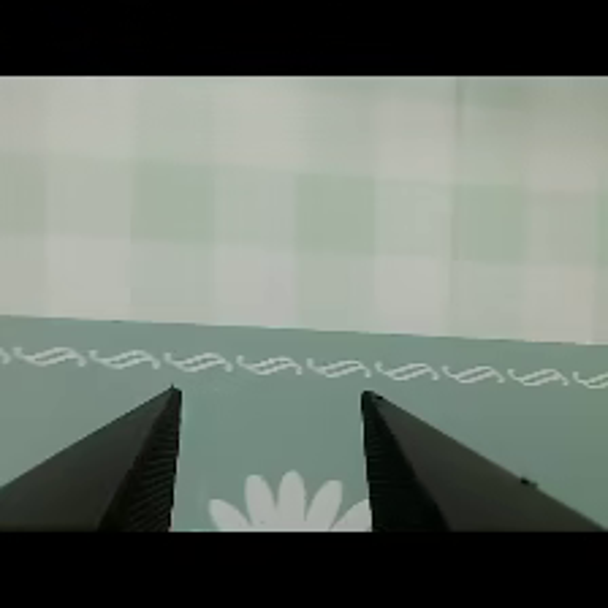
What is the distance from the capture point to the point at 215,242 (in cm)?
31.9

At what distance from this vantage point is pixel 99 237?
313 millimetres

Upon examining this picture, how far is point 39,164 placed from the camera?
309 mm

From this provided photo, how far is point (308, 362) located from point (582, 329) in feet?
0.478

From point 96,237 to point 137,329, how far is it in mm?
48

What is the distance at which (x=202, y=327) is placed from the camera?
32.1cm

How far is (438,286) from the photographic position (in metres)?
0.332

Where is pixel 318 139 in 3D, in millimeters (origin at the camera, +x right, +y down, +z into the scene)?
(18, -86, 322)

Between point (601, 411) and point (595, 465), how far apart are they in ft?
0.094

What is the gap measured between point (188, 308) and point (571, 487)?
0.220 metres

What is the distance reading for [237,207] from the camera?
1.049ft

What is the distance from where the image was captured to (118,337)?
0.317 metres

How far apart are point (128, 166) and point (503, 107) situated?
0.622 feet

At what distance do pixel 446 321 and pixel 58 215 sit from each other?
7.82 inches

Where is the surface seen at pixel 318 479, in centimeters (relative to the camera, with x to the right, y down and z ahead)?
(1.8, 8.3, 32.8)

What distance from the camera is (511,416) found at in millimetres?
339

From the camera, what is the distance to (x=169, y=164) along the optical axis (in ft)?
1.034

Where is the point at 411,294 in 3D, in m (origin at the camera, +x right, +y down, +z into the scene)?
(0.065, -0.010, 0.331)
